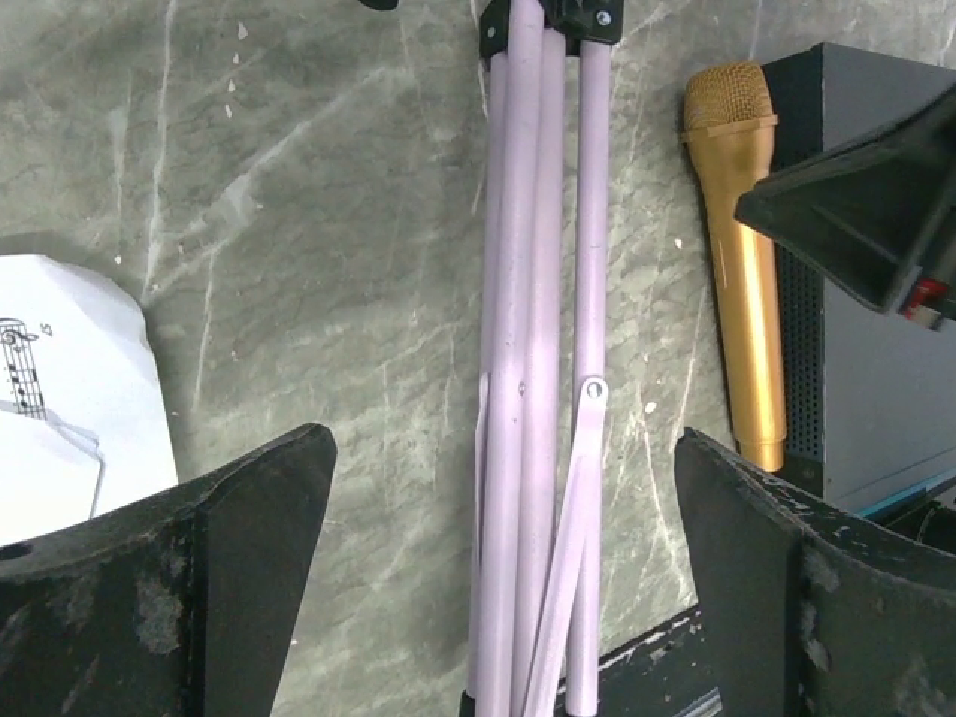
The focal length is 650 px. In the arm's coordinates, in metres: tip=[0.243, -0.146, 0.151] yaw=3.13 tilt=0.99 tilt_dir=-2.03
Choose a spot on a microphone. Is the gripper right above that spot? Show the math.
Microphone: pixel (728, 115)
Where the gripper would land: (323, 392)
Offset right in the picture ≈ 0.190 m
Offset up in the picture ≈ 0.139 m
Picture right, in the arm's axes = (cos(yaw), sin(yaw)) = (cos(3.13), sin(3.13)) = (-1.000, 0.012)
Picture up, in the arm's axes = (-sin(yaw), cos(yaw)) = (-0.012, -1.000)
Move = offset right · picture right + offset up · picture up = 0.190 · (-1.000, 0.012) + 0.139 · (-0.012, -1.000) = (-0.192, -0.137) m
Target = tip + move = (0.243, -0.146) + (-0.192, -0.137) = (0.051, -0.283) m
Distance to move = √((-0.192)² + (-0.137)²) = 0.236 m
Lined up (within 0.02 m)? 0.236 ≥ 0.02, so no
